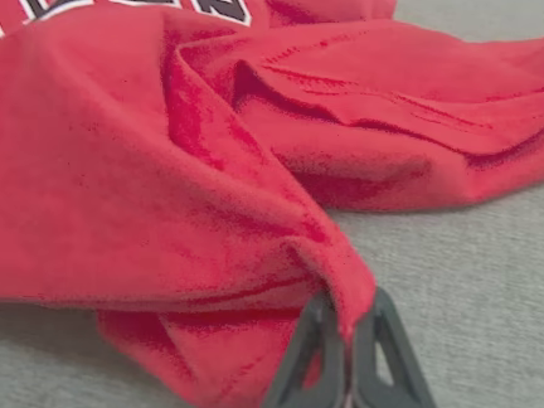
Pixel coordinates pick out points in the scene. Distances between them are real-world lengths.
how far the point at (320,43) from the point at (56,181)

Approximately 9.9 centimetres

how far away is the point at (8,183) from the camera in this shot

Approximately 15.1 centimetres

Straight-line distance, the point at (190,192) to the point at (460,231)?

Approximately 9.1 centimetres

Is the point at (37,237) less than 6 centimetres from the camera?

Nope

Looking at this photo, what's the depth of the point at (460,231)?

Approximately 18.5 centimetres

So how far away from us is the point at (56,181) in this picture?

Approximately 14.6 centimetres

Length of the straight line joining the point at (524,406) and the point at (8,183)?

Approximately 13.6 centimetres

